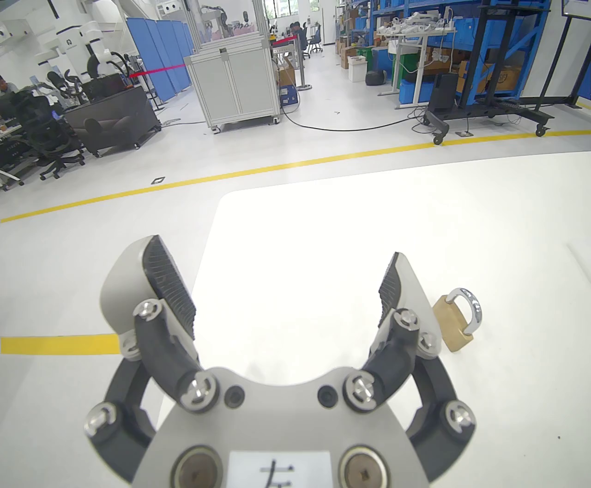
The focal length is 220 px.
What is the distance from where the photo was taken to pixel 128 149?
2.996 m

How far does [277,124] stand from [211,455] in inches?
124.86

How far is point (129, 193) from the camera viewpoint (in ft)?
6.684

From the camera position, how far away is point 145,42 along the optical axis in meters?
3.976

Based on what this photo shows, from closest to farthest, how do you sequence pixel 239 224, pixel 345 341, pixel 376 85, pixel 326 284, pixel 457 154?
pixel 345 341 < pixel 326 284 < pixel 239 224 < pixel 457 154 < pixel 376 85

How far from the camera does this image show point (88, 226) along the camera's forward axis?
175.8 centimetres

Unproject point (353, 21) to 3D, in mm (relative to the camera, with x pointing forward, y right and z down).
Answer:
(4601, 1482, -4978)

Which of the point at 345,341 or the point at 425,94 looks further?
the point at 425,94

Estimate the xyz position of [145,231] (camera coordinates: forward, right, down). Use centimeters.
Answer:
(158.6, -103.7, -9.2)

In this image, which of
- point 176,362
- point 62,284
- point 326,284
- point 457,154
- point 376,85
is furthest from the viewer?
point 376,85

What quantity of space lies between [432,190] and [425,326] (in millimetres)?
370

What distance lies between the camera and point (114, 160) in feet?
9.105

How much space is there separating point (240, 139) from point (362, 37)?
13.475 feet

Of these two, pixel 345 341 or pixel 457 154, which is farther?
pixel 457 154

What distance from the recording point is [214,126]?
2881 mm

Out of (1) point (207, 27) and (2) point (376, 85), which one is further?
(2) point (376, 85)

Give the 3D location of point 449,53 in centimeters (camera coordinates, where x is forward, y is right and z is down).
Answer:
(220.3, 176.7, -207.7)

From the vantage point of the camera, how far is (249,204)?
0.420m

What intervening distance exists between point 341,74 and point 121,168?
4.352m

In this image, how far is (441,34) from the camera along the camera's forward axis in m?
2.020

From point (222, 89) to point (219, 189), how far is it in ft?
5.236

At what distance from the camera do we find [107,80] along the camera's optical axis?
250.2 cm

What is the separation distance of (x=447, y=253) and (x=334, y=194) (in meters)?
0.200
